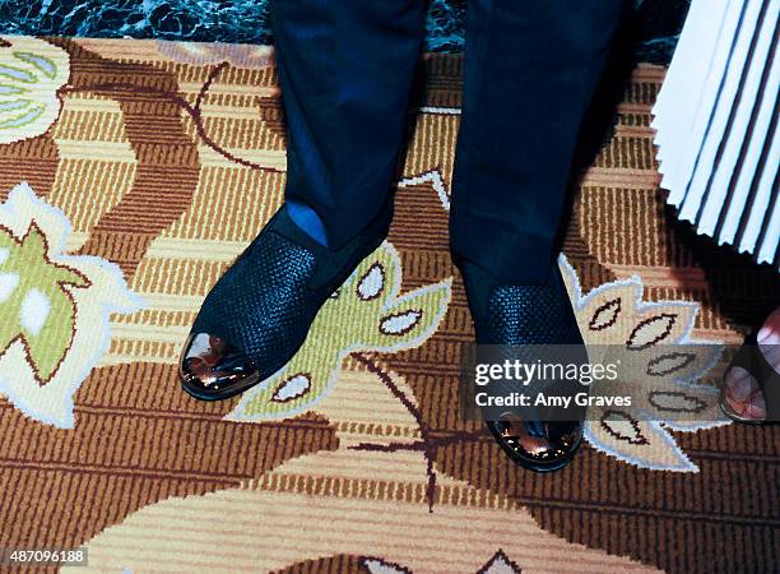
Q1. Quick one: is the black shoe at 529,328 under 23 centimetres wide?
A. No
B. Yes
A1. B

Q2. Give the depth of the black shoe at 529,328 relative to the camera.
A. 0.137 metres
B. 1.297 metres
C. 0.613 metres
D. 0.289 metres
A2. B

